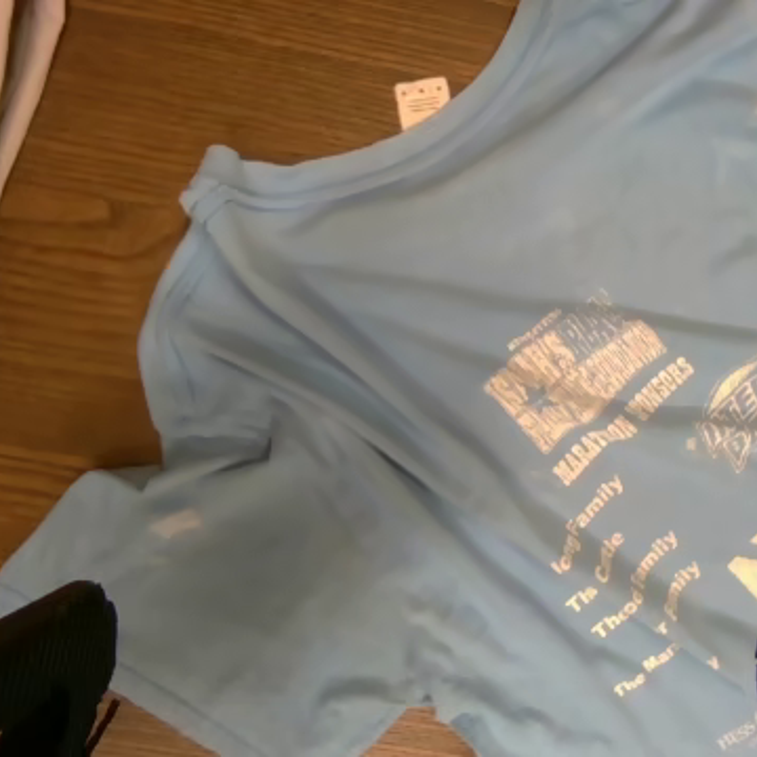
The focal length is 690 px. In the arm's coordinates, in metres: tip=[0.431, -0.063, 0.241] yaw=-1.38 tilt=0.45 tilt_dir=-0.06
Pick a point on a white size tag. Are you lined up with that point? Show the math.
White size tag: pixel (423, 97)
Going straight down, the gripper lands at: (381, 438)
Gap right in the image ≈ 0.019 m
Gap up in the image ≈ 0.167 m
Image right, in the arm's axes = (cos(yaw), sin(yaw)) = (cos(-1.38), sin(-1.38)) = (0.190, -0.982)
Image up, in the arm's axes = (-sin(yaw), cos(yaw)) = (0.982, 0.190)
Move = gap right * image right + gap up * image up = 0.019 * (0.190, -0.982) + 0.167 * (0.982, 0.190) = (0.168, 0.013) m
Goal = tip + move = (0.431, -0.063) + (0.168, 0.013) = (0.599, -0.050) m
Length of the move = sqrt(0.168^2 + 0.013^2) = 0.169 m
Lined up (within 0.02 m)? 0.169 >= 0.02, so no
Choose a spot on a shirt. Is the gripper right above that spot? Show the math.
Shirt: pixel (608, 356)
Going straight down, the gripper lands at: (381, 438)
Gap right in the image ≈ 0.115 m
Gap up in the image ≈ 0.041 m
Image right, in the arm's axes = (cos(yaw), sin(yaw)) = (cos(-1.38), sin(-1.38)) = (0.190, -0.982)
Image up, in the arm's axes = (-sin(yaw), cos(yaw)) = (0.982, 0.190)
Move = gap right * image right + gap up * image up = 0.115 * (0.190, -0.982) + 0.041 * (0.982, 0.190) = (0.062, -0.105) m
Goal = tip + move = (0.431, -0.063) + (0.062, -0.105) = (0.493, -0.168) m
Length of the move = sqrt(0.062^2 + (-0.105)^2) = 0.122 m
Lined up (within 0.02 m)? 0.122 >= 0.02, so no
